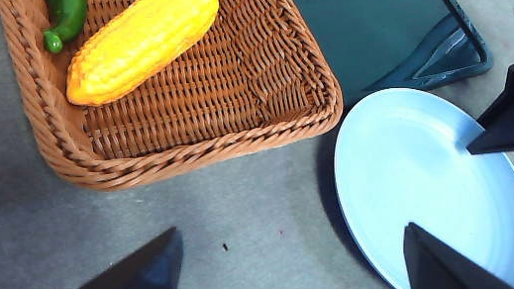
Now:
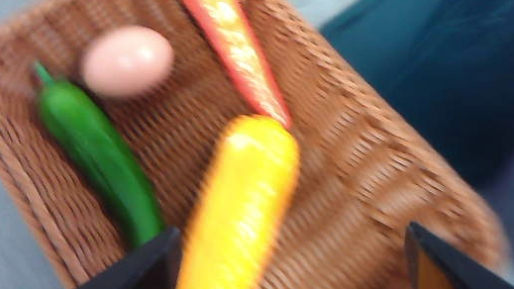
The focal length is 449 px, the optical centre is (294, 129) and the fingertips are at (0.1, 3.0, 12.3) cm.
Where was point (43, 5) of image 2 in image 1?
out of view
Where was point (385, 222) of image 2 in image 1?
[261, 96]
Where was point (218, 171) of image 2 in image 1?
out of view
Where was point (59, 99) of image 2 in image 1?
out of view
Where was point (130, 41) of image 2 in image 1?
out of view
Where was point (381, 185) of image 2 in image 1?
[268, 66]
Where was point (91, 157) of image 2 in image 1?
out of view
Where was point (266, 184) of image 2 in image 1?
[191, 3]
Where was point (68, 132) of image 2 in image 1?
out of view
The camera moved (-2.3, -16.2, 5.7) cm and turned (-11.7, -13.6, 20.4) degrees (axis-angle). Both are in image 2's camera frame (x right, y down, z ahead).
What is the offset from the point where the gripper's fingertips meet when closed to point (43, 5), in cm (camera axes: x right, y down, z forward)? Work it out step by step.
Same point in image 1: out of view, so can't triangulate
Estimated depth ≈ 29.2 cm
Right of the camera = (x − centre x) × depth / focal length = (43 − 294) × 29.2 / 449 = -16.3 cm
Down from the camera = (y − centre y) × depth / focal length = (5 − 129) × 29.2 / 449 = -8.1 cm
From the fingertips = (right, down, depth) − fingertips = (-16.3, -8.1, 29.2) − (0.1, 3.0, 12.3) = (-16.4, -11.1, 16.9) cm
Between the fingers? no
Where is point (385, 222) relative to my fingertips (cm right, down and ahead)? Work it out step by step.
Same point in image 1: (261, 96)
Lens distortion: small
With the camera's turn undone = (261, 96) rotated by (11.7, 13.6, -20.4) degrees = (340, -3)
Shift in y = -3 − 222 = -225 px
Pixels from centre = -3 − 129 = -132 px
Depth = (focal length × move down − pixels from centre × move ahead) / shift = (449 × (-16.2) − (-132) × 5.7) / (-225) = (-7273.8 − (-752.4)) / (-225) = -6521.4 / (-225) = 29.0 cm
Right of the camera = (x − centre x) × depth / focal length = (385 − 294) × 29.0 / 449 = 5.9 cm
Down from the camera = (y − centre y) × depth / focal length = (222 − 129) × 29.0 / 449 = 6.0 cm
From the fingertips = (right, down, depth) − fingertips = (5.9, 6.0, 29.0) − (0.1, 3.0, 12.3) = (5.8, 3.0, 16.7) cm
Between the fingers? no
